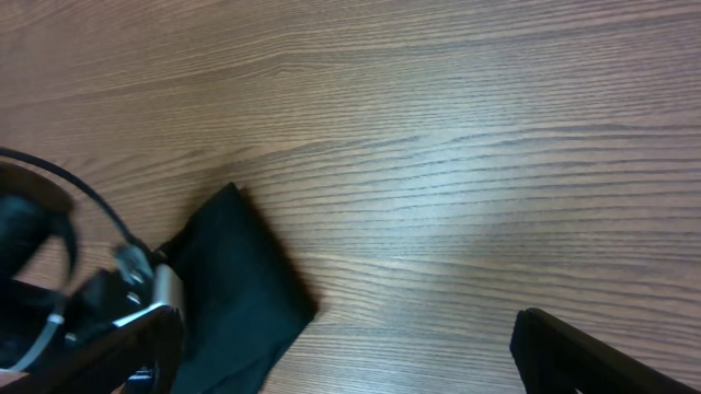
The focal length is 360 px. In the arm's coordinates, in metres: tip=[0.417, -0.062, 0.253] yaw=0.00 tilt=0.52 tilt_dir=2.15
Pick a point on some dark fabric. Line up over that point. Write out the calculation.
Dark fabric: at (249, 305)
Where the gripper would land: (431, 232)
Error right in the image ≈ -0.178 m
Error up in the image ≈ -0.078 m
Image right, in the arm's axes = (cos(yaw), sin(yaw)) = (cos(0.00), sin(0.00)) = (1.000, 0.000)
Image up, in the arm's axes = (-sin(yaw), cos(yaw)) = (0.000, 1.000)
Move = error right × image right + error up × image up = -0.178 × (1.000, 0.000) + (-0.078) × (0.000, 1.000) = (-0.178, -0.078) m
Target = tip + move = (0.417, -0.062) + (-0.178, -0.078) = (0.239, -0.140) m
Distance to move = √((-0.178)² + (-0.078)²) = 0.194 m
Lined up to begin with (within 0.02 m)? 0.194 ≥ 0.02, so no
